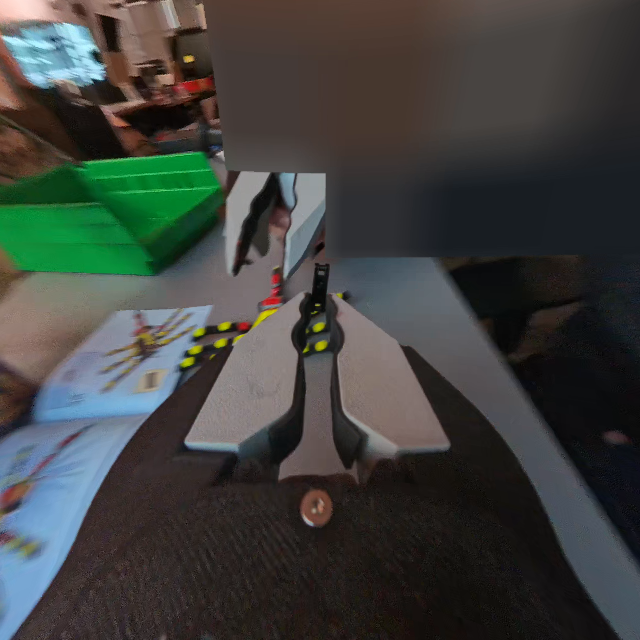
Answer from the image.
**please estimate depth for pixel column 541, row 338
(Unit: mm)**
Pixel column 541, row 338 sits about 406 mm away.

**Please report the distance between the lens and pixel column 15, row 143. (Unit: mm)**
3360 mm.

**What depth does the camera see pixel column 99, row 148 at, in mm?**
About 2081 mm from the camera.

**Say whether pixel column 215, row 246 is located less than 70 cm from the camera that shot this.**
Yes

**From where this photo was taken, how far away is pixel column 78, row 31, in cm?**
429.0 cm from the camera.

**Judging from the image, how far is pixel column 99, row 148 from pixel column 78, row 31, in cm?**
Close to 449.7 cm.

